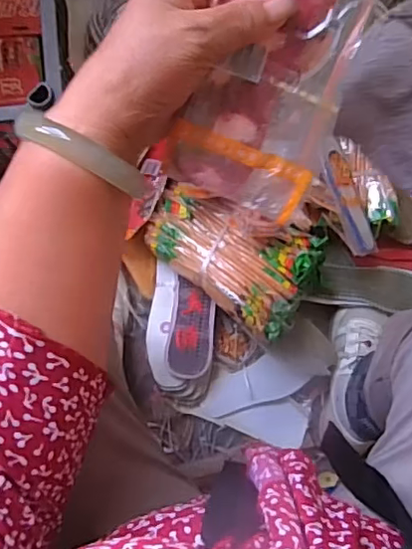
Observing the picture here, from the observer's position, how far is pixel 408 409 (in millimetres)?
433

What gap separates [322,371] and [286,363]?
0.051 m

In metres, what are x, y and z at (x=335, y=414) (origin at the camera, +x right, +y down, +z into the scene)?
(0.172, 0.182, 0.729)

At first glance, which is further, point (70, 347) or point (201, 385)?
point (201, 385)

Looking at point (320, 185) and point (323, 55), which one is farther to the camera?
point (320, 185)

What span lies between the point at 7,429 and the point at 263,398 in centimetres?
53.9

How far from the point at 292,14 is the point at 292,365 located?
1.766ft

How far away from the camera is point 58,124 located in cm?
28.3

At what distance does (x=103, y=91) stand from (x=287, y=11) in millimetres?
107

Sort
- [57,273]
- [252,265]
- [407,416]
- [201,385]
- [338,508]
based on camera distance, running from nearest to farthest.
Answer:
[57,273]
[338,508]
[407,416]
[252,265]
[201,385]

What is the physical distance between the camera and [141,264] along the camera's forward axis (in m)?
0.795

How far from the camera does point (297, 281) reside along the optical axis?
70.5cm

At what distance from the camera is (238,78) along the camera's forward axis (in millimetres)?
310

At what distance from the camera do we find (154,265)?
79.6 cm

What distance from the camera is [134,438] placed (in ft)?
1.422

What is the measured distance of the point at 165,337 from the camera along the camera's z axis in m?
0.764

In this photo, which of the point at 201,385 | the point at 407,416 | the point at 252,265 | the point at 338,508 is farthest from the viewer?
the point at 201,385

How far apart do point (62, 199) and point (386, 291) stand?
0.612 metres

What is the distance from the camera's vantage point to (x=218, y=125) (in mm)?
319

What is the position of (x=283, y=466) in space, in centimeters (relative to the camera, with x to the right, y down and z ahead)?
(4.8, 11.8, 34.7)

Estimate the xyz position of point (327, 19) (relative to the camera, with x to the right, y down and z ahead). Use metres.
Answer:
(0.067, -0.139, 0.293)

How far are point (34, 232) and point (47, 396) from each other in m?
0.083
